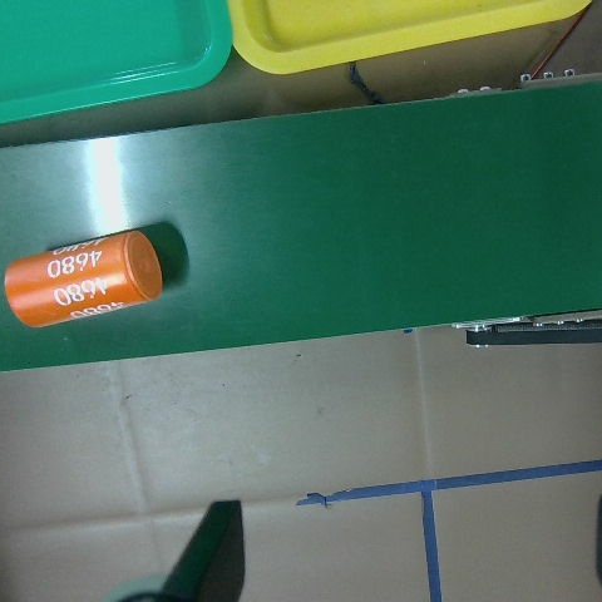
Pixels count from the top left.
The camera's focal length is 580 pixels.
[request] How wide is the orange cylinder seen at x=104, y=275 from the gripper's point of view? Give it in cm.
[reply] ~4.6 centimetres
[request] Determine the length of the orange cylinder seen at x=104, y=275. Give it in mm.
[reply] ~95 millimetres
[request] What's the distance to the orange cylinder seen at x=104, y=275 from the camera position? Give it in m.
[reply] ~0.355 metres
